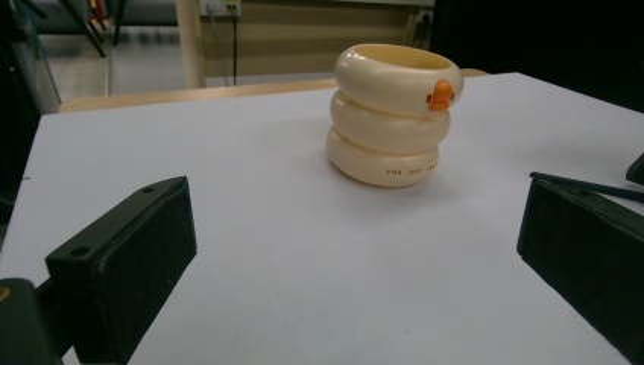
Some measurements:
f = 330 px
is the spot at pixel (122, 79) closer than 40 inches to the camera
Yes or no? No.
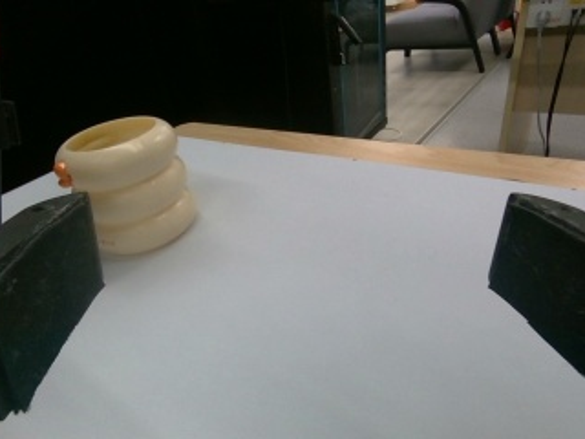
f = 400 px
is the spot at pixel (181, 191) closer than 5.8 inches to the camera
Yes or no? No.
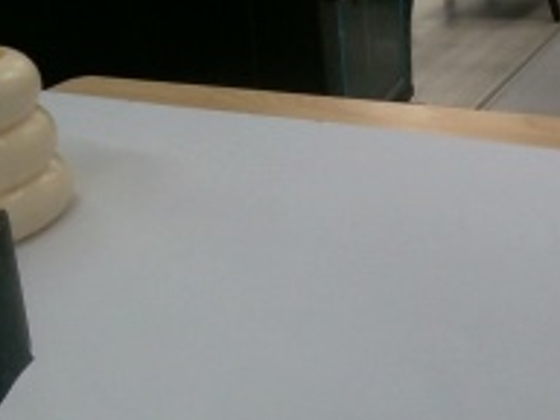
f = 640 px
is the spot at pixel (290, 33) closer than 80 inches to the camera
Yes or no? Yes.
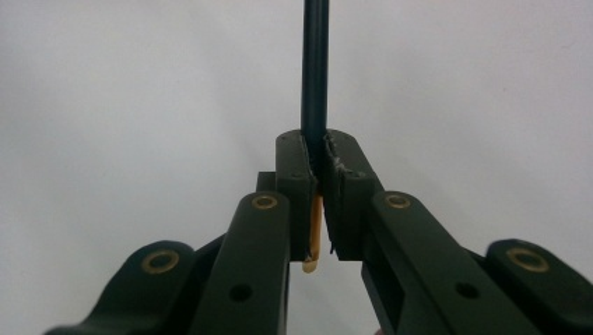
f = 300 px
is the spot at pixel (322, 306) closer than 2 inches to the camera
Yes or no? No.
